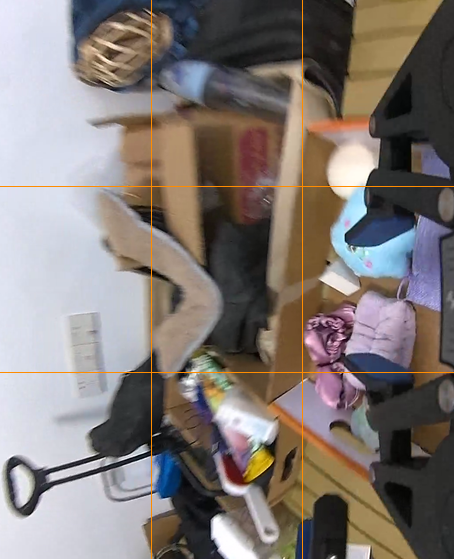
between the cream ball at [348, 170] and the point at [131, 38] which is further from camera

the point at [131, 38]

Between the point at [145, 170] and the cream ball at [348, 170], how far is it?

19 inches

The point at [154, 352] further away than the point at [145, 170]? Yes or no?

yes

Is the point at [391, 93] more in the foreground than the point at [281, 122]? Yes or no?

yes

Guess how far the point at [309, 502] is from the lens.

17 inches

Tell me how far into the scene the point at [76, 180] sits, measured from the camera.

27 inches

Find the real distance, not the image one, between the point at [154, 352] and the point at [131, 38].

28 inches

